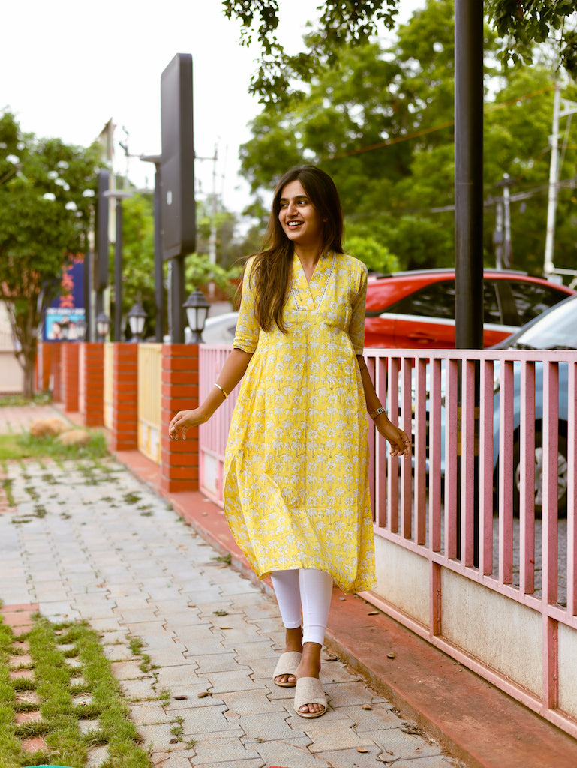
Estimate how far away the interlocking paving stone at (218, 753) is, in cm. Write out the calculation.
Opposite edges: (186, 753), (258, 753)
Real size ≈ 22.8 cm
Size in pixels = 258 − 186 = 72 px
Focal length ≈ 920 px
Depth = focal length × real size / size in pixels = 920 × 22.8 / 72 = 291.3 cm
